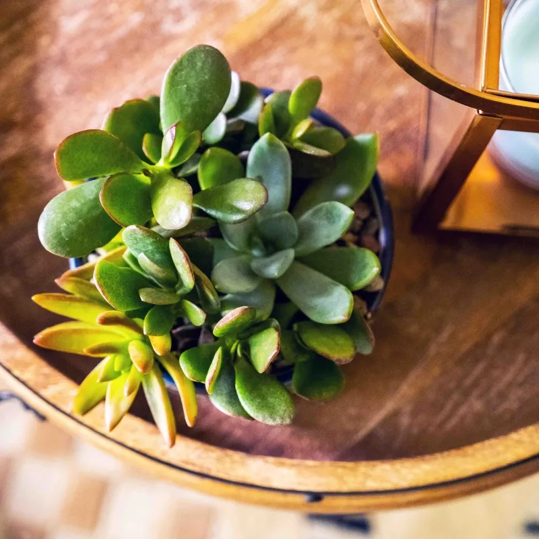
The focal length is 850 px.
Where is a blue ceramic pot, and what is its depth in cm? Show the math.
Position in the image: (382, 236)
Opposite edges: (164, 371), (387, 201)
Size in pixels = sqrt((387 - 164)**2 + (371 - 201)**2) = 280 px
True size ~ 12.0 cm
Depth = focal length * true size / size in pixels = 850 * 12.0 / 280 = 36.4 cm
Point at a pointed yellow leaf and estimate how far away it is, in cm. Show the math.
Position in the image: (160, 404)
Opposite edges: (151, 367), (172, 446)
Size in pixels = sqrt((172 - 151)**2 + (446 - 367)**2) = 82 px
True size ~ 3.1 cm
Depth = focal length * true size / size in pixels = 850 * 3.1 / 82 = 32.1 cm
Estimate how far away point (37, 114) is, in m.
0.430
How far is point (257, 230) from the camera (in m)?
0.340
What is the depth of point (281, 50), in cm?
43.9
